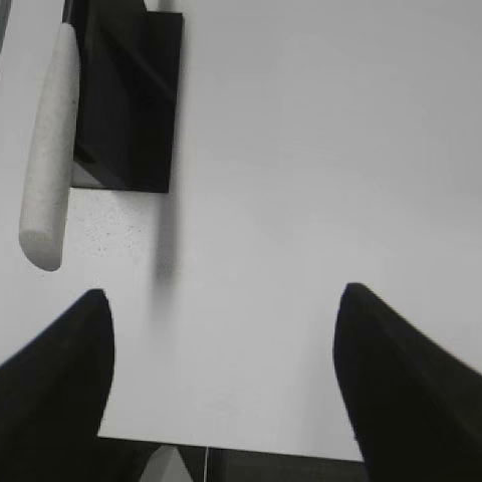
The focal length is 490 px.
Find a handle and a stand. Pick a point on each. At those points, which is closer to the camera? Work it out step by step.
Handle: pixel (48, 177), depth ≈ 24.4 cm
Stand: pixel (134, 110), depth ≈ 38.0 cm
Compare the depths: 24.4 < 38.0
Answer: handle
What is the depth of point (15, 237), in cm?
39.0
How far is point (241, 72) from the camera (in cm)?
40.7
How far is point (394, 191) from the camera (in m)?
0.39
